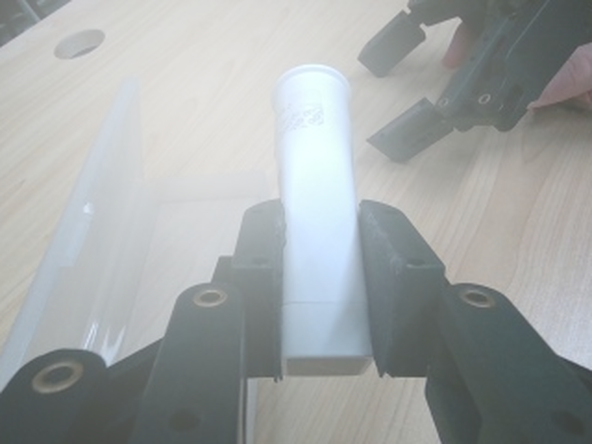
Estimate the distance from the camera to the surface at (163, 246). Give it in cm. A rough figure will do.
About 22 centimetres.
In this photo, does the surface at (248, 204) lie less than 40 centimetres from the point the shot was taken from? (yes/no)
Yes.
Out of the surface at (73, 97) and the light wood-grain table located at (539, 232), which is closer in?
The light wood-grain table located at (539, 232).
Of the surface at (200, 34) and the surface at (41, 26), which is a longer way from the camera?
The surface at (41, 26).
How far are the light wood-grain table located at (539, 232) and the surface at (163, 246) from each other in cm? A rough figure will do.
About 19 centimetres.
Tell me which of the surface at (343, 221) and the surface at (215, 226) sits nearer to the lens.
The surface at (343, 221).
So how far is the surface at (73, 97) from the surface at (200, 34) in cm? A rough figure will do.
About 12 centimetres.
